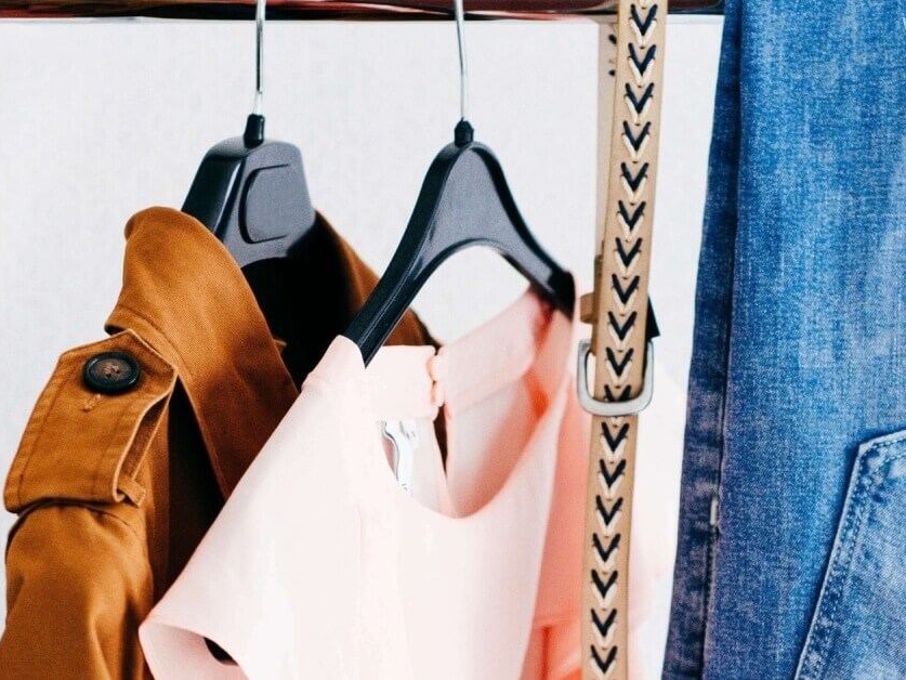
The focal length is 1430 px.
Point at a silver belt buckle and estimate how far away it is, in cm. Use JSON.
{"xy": [612, 406], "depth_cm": 72.7}
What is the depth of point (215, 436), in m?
0.685
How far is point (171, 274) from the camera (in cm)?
66.8
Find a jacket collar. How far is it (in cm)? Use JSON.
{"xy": [221, 328], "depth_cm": 68.8}
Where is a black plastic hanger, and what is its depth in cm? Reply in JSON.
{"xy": [451, 229], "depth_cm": 77.2}
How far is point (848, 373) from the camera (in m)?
0.713
